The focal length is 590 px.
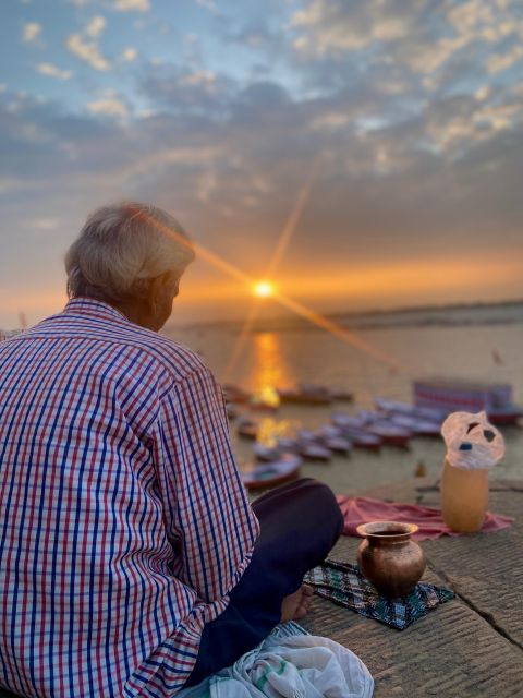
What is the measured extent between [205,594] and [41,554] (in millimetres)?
502

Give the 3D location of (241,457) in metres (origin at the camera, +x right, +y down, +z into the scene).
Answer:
(-0.79, 4.26, 23.02)

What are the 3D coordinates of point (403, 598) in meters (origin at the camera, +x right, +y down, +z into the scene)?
(0.59, 1.03, 2.42)

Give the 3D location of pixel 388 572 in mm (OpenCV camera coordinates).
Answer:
(510, 894, 2352)

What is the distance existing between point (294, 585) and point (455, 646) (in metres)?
0.63

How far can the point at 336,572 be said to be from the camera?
2.75 m

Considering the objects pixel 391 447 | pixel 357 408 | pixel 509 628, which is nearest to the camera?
pixel 509 628

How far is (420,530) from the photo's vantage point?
3348 millimetres

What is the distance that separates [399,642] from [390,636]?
50 mm

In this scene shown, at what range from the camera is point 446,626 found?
2250mm

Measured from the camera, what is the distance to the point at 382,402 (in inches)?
1150

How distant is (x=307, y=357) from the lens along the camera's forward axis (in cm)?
6781

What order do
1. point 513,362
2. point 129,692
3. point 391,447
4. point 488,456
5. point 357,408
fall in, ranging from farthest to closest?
point 513,362
point 357,408
point 391,447
point 488,456
point 129,692

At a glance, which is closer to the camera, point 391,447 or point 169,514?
point 169,514

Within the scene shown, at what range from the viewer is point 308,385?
3797 cm

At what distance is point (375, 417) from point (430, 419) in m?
2.37

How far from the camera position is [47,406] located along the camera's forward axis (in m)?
1.48

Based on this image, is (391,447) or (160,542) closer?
(160,542)

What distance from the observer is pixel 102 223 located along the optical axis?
1.67 meters

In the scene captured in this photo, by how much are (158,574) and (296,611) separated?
89 centimetres

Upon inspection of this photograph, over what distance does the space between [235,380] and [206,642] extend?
5117 cm

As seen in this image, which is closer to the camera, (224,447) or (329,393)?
(224,447)

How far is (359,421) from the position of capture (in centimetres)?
2478
